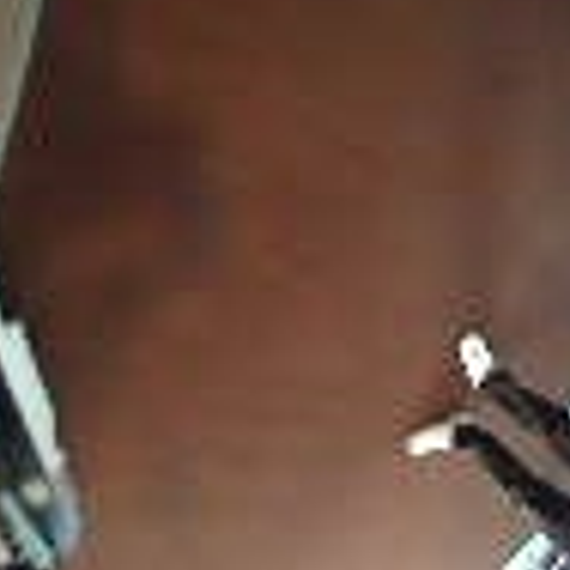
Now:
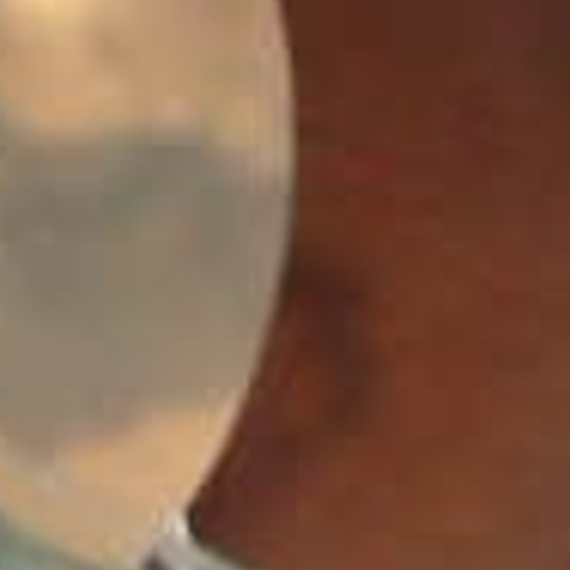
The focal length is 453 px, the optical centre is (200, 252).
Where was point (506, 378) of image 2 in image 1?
[350, 233]
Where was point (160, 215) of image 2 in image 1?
out of view
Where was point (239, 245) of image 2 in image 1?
out of view
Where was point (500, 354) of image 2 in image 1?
[344, 209]
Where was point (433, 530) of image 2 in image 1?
[284, 376]
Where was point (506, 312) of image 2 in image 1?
[351, 169]
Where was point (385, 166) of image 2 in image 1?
[236, 16]
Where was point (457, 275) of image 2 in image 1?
[304, 130]
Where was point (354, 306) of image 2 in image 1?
[200, 155]
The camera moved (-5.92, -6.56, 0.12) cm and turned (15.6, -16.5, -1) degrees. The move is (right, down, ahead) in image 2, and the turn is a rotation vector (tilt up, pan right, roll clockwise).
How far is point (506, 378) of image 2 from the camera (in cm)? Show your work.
Same point in image 1: (350, 233)
Lens distortion: too large to triangulate
Estimated depth ≈ 105.4 cm
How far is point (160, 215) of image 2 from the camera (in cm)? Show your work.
Same point in image 1: out of view, so can't triangulate
Estimated depth ≈ 25.6 cm
